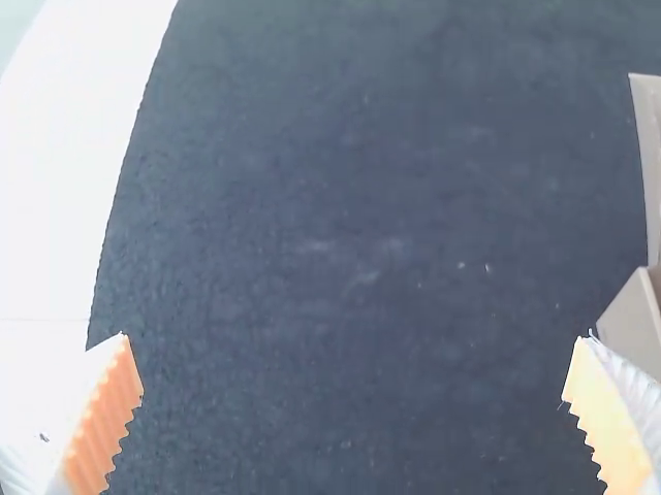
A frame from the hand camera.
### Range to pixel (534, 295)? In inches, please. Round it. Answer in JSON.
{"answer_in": 16}

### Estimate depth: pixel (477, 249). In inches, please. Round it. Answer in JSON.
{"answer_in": 17}

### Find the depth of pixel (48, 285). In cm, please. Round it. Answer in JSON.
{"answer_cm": 43}

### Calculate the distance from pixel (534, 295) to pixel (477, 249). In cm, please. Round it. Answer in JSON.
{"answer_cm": 6}

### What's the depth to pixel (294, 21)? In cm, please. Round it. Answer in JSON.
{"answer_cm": 58}

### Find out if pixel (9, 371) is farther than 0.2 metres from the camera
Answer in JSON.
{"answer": true}

